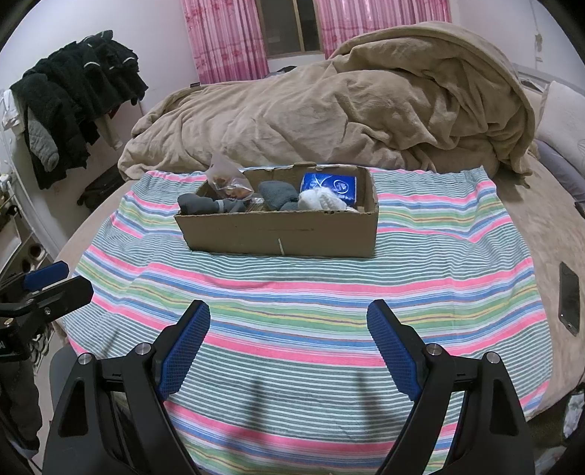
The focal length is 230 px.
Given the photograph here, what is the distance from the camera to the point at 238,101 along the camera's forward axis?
0.61 metres

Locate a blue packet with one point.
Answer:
(329, 185)

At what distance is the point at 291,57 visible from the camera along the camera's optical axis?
210.4cm

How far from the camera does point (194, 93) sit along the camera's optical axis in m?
0.71

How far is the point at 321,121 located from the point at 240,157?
0.669ft

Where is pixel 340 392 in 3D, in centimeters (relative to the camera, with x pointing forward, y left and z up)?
(16.5, -4.3, -13.5)

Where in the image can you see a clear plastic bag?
(227, 178)

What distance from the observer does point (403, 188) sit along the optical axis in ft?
1.18

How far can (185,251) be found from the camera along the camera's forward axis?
1.014 feet

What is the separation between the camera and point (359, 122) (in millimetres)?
399

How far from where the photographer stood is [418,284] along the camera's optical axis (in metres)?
0.23

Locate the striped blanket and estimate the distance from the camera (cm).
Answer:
(291, 304), 23.4 cm

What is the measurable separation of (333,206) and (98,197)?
1.64 metres

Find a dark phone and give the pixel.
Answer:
(569, 297)

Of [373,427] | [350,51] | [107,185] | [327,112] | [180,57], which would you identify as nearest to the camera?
[373,427]

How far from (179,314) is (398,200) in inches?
13.96

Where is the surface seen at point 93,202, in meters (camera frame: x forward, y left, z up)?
(1.174, 1.424, 0.258)

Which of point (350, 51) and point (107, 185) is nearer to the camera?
point (350, 51)

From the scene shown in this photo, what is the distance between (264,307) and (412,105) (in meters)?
0.43

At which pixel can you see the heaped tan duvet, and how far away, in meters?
(348, 118), 0.402 meters

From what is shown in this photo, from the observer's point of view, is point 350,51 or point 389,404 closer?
point 389,404

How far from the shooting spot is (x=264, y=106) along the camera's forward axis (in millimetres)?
480
